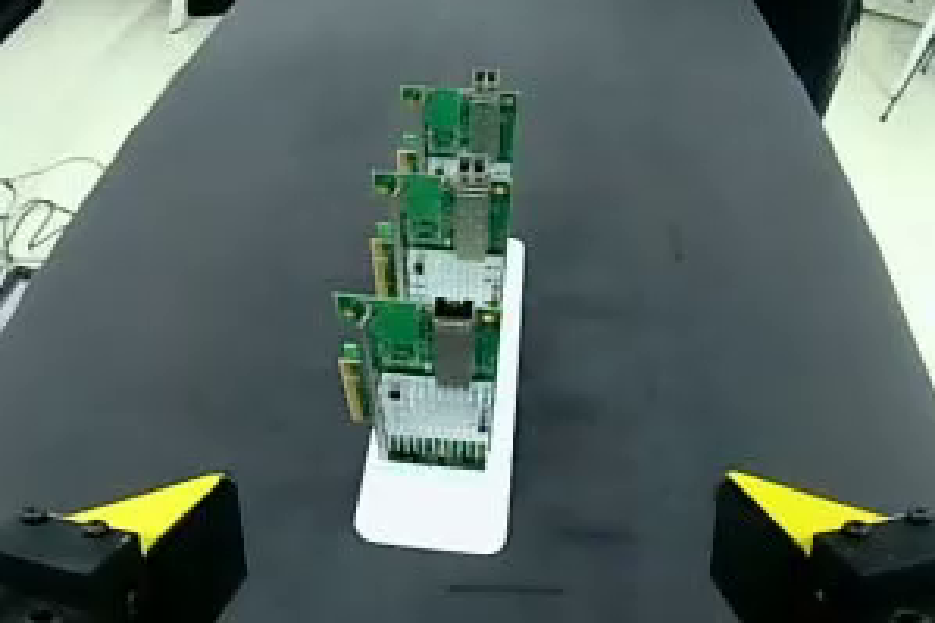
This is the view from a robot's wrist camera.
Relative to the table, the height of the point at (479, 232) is 4.8 in.
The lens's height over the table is 13.3 in.
